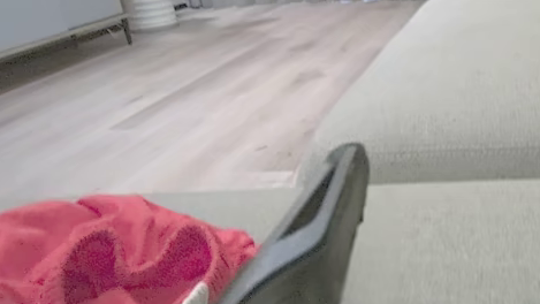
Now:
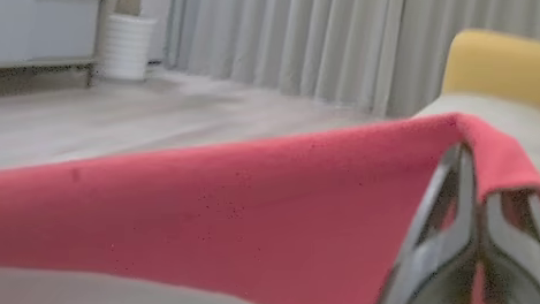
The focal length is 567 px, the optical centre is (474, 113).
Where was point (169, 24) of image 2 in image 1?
out of view
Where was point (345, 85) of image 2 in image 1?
out of view
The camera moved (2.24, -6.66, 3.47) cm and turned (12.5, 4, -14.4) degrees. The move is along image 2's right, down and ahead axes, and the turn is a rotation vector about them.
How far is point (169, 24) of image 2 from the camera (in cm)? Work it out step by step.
In image 1: out of view, so can't triangulate
Depth by eye ≈ 377.2 cm
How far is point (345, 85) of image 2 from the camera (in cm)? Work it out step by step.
In image 1: out of view, so can't triangulate
Depth by eye ≈ 373.5 cm
